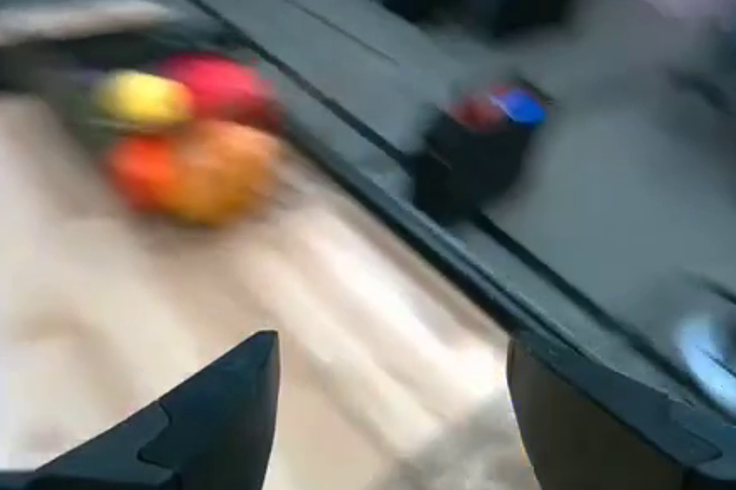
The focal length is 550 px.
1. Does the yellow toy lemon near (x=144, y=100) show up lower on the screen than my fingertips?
No.
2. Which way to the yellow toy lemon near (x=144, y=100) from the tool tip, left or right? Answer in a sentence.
To bring the tool in line with the yellow toy lemon near (x=144, y=100), nudge it left.
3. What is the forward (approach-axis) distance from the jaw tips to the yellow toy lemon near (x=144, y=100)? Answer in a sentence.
To be level with the yellow toy lemon near (x=144, y=100), the gripper must still advance 33.4 cm.
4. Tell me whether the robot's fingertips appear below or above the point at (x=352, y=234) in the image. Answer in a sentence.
In the image, the robot's fingertips are below the point at (x=352, y=234).
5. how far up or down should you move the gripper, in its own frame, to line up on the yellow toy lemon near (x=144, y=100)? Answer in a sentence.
For the arm to point straight at the yellow toy lemon near (x=144, y=100), its up/down shift in gripper coordinates is 3.0 cm up.
